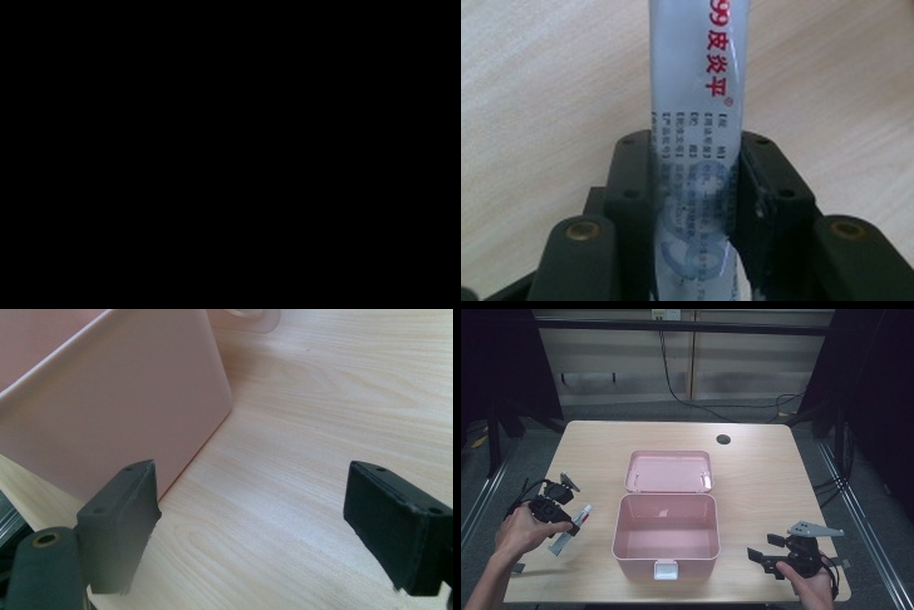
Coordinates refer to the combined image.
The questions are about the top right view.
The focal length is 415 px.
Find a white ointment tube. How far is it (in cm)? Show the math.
Location: (694, 102)
Opposite edges: (652, 135), (739, 138)
Span in the image = √((739 − 652)² + (138 − 135)²) = 87 px
True span ≈ 2.0 cm
Distance = focal length × true span / span in the image = 415 × 2.0 / 87 = 9.5 cm
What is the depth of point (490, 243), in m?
0.168
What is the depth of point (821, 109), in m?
0.176
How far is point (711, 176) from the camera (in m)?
0.095
